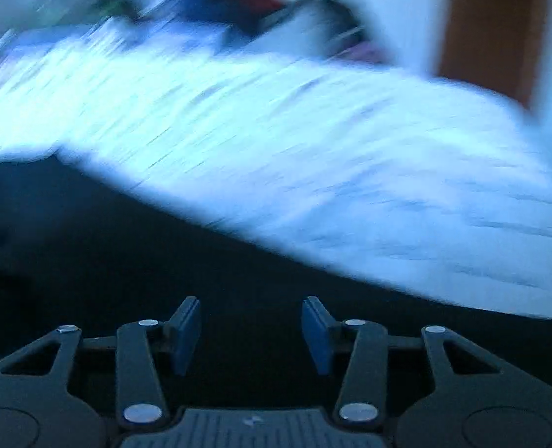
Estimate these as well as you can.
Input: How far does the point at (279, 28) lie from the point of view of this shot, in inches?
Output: That's 75.0 in.
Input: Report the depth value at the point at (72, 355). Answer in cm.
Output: 7.1 cm.
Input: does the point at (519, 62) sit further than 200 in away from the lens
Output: no
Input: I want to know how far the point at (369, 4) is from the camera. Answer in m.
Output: It's about 2.219 m away.
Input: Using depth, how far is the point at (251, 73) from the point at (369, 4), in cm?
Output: 214.5 cm or so.
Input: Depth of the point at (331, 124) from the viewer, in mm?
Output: Roughly 447 mm from the viewpoint.
